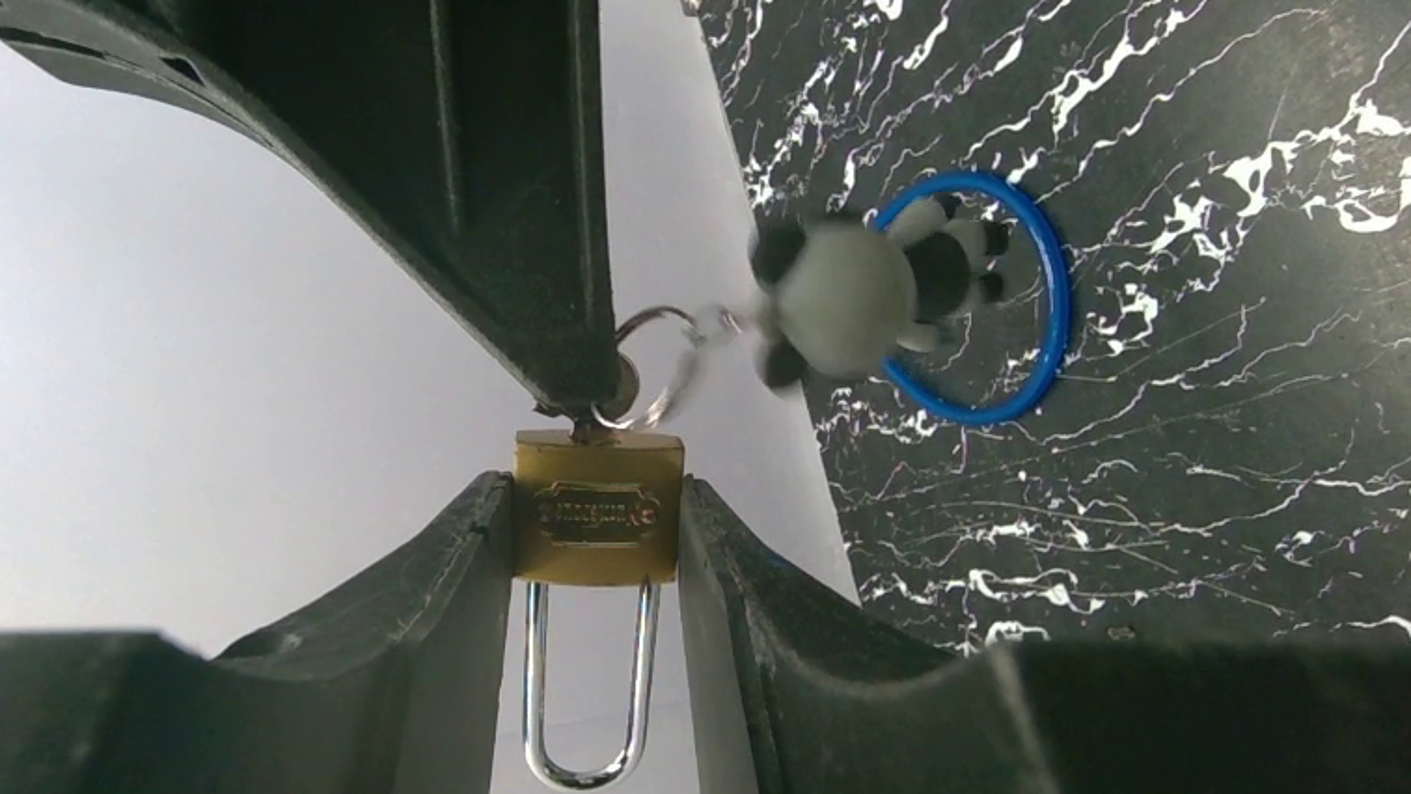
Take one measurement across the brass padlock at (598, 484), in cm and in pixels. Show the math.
Actual size ≈ 2.7 cm
Opposite edges: (598, 427), (598, 584)
Size in the image = 584 − 427 = 157 px
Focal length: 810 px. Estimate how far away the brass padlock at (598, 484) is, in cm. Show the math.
Depth = focal length × actual size ÷ size in the image = 810 × 2.7 ÷ 157 = 13.9 cm
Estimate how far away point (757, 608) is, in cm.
8.4
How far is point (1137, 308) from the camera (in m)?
0.443
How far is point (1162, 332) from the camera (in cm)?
43.0
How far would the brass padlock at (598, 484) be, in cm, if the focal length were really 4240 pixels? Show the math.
Depth = focal length × actual size ÷ size in the image = 4240 × 2.7 ÷ 157 = 72.9 cm
